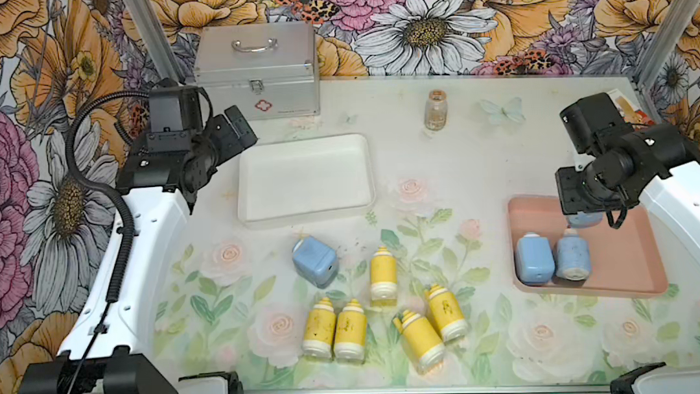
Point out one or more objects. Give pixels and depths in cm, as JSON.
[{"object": "blue sharpener with white nozzle", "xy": [573, 257], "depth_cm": 84.9}, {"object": "small glass bottle brown cap", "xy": [435, 114], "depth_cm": 112.3}, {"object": "blue sharpener", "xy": [315, 261], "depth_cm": 85.3}, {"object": "white rectangular tray", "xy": [282, 182], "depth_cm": 103.7}]
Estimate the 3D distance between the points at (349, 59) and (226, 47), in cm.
30.2
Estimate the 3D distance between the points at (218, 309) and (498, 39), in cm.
83.7
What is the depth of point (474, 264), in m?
0.928
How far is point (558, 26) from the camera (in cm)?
116.2
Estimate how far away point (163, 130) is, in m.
0.602
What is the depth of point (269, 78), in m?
1.071
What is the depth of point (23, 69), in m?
0.755
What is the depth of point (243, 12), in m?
1.126
